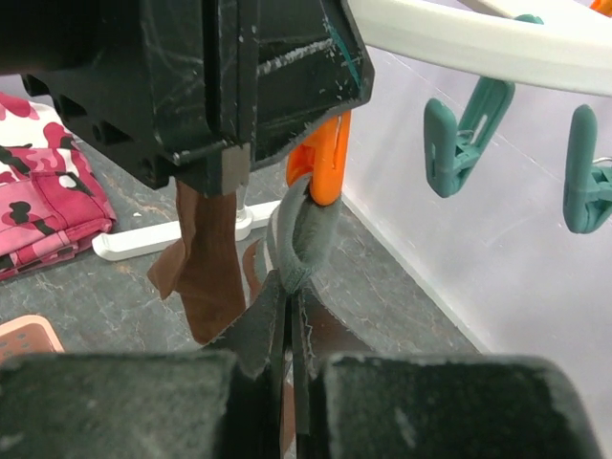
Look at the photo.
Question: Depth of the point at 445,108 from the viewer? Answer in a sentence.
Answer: The distance from the camera to the point at 445,108 comes out to 5.6 in.

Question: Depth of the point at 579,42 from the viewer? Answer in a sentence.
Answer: The distance from the camera to the point at 579,42 comes out to 4.7 in.

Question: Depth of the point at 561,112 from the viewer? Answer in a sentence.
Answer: The distance from the camera to the point at 561,112 comes out to 17.6 in.

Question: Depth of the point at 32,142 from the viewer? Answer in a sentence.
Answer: The distance from the camera to the point at 32,142 comes out to 22.7 in.

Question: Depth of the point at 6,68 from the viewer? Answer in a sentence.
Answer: The distance from the camera to the point at 6,68 comes out to 2.5 in.

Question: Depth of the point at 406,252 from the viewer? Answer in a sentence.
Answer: The distance from the camera to the point at 406,252 comes out to 26.0 in.

